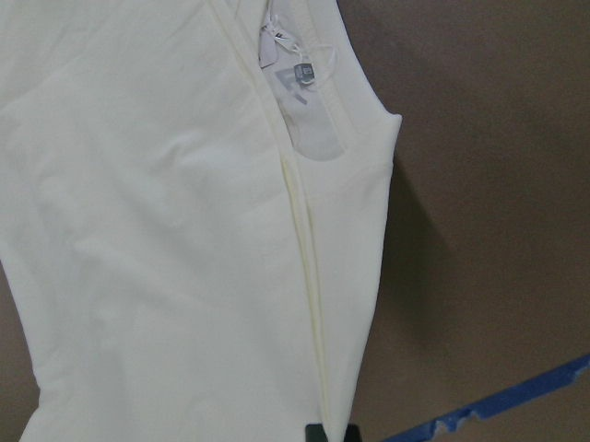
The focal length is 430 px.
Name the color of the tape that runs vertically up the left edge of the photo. The tape is at the lower right.
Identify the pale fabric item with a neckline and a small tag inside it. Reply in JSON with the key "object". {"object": "shirt"}
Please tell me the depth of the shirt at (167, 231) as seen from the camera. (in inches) 12.0 inches
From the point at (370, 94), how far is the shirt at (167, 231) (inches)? 6.6 inches
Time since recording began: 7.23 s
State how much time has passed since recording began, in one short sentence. 7.23 seconds have passed since recording began.
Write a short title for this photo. Garment Laid on a Brown Surface
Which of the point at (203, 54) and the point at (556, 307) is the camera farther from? the point at (203, 54)
